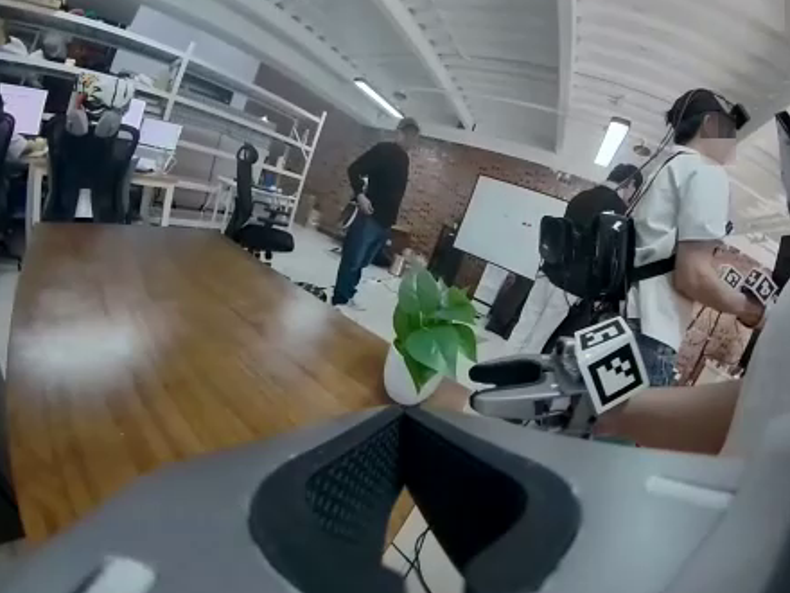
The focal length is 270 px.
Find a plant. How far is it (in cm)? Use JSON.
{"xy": [433, 318], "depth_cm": 35.6}
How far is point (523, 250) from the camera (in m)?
2.698
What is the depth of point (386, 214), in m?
2.162
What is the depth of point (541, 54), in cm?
198.2
